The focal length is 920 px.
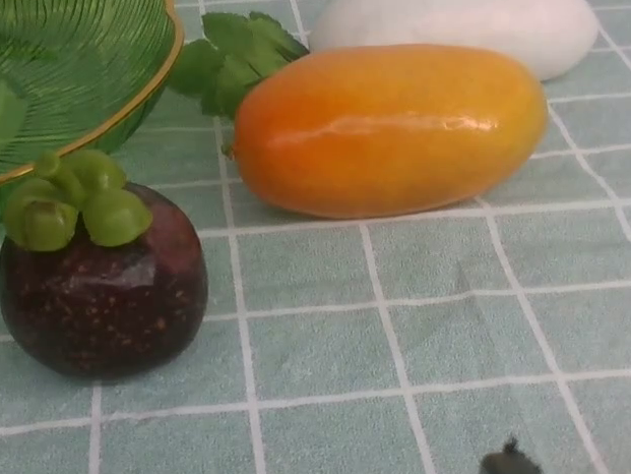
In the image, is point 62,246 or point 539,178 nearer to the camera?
point 62,246

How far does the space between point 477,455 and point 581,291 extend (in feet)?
0.27

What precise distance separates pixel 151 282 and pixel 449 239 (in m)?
0.12

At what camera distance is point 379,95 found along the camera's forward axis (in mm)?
325

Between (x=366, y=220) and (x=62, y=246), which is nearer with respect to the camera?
(x=62, y=246)

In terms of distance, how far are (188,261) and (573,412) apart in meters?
0.12

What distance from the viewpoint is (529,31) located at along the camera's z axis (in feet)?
1.30

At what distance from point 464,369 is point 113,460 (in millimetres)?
112

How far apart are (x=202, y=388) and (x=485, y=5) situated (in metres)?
0.21

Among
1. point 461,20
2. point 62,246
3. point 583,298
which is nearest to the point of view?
point 62,246

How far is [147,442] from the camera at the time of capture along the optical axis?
0.871 ft

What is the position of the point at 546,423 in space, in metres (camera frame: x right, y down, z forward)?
(0.068, 0.055, 0.274)

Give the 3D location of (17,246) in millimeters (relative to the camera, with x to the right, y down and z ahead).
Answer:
(-87, 3, 264)

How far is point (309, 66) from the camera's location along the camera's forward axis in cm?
33.9

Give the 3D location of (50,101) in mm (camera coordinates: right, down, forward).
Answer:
(-118, -61, 410)

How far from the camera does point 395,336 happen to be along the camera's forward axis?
30.1cm

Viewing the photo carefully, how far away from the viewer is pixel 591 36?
42.0cm

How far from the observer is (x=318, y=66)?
33.7 cm

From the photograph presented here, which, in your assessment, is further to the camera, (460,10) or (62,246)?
(460,10)

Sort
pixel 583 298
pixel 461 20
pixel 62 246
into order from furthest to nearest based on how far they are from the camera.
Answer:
pixel 461 20 > pixel 583 298 > pixel 62 246

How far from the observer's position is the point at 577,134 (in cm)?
39.2

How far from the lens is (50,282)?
0.26m

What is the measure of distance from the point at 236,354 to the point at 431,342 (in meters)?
0.06
